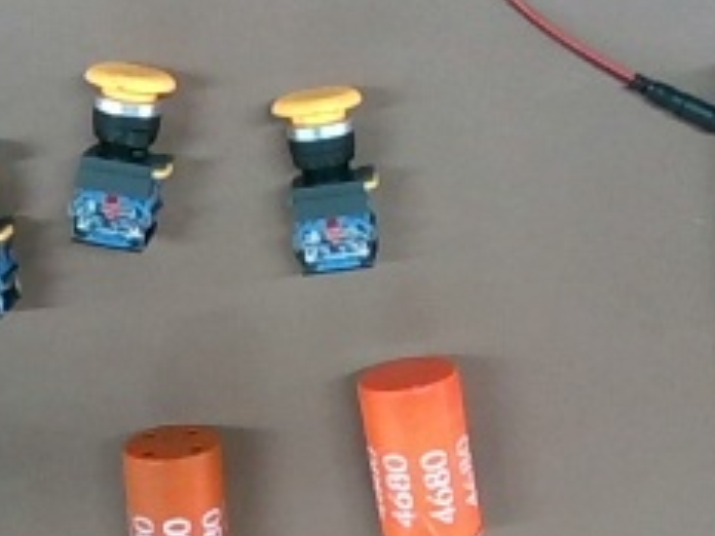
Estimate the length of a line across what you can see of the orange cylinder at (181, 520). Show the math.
Actual size ≈ 4.2 cm
Opposite edges: (130, 525), (222, 517)
Size in the image = sqrt((222 - 130)^2 + (525 - 517)^2) = 92 px
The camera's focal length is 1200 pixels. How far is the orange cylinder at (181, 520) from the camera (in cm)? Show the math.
Distance = focal length * actual size / size in the image = 1200 * 4.2 / 92 = 54.8 cm
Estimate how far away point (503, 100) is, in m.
0.532
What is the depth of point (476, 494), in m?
0.572
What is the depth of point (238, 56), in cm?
53.3
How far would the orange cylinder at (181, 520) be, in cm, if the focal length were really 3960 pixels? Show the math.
Distance = focal length * actual size / size in the image = 3960 * 4.2 / 92 = 180.8 cm
